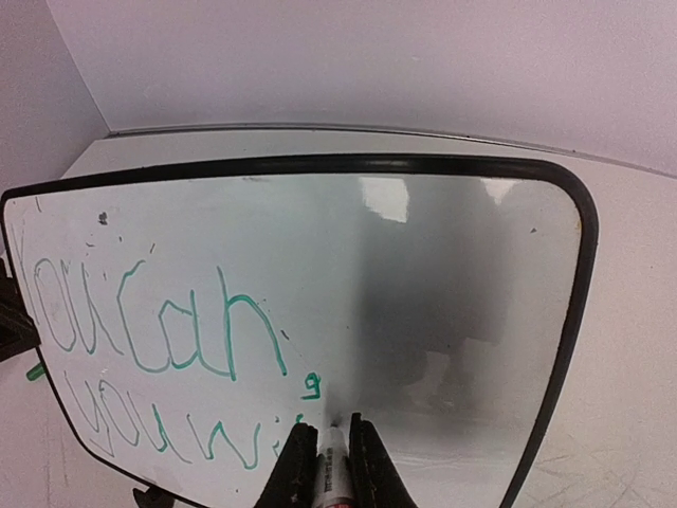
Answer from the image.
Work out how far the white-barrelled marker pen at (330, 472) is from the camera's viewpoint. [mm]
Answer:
70 millimeters
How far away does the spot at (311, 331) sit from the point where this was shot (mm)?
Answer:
122 millimeters
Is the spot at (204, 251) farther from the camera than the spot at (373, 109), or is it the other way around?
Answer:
the spot at (373, 109)
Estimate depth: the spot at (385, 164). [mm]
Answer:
98 millimeters
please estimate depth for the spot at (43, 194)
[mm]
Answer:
143 millimeters
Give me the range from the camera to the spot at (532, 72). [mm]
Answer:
352 millimeters
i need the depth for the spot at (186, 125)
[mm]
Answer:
588 millimeters
